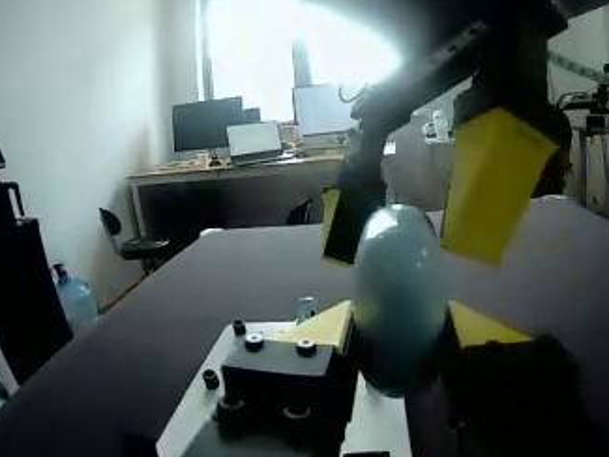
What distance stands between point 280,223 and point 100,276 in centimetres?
125.1

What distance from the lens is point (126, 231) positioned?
2.452m

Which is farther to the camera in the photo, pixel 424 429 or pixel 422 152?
pixel 422 152

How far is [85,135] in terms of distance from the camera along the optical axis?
2.062 m

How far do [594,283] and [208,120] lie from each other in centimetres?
255.9

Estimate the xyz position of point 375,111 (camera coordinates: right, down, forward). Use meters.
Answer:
(0.037, -0.062, 0.199)

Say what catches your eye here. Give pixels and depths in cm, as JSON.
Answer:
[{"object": "closed case", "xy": [398, 294], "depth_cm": 9.4}]

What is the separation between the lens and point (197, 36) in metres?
2.760

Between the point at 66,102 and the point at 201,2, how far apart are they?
1.455 meters

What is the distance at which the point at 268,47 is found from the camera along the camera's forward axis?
2.726 m

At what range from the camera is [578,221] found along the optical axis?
47.7cm

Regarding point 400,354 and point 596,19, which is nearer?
point 400,354

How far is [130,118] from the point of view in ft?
8.110

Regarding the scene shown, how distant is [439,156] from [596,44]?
1.589 m

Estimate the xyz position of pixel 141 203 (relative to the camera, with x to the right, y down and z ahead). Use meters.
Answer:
(-1.119, -0.127, 2.532)

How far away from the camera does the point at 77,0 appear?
1813 mm

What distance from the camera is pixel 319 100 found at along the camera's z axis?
235.4 cm

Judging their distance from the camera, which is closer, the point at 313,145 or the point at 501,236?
the point at 501,236
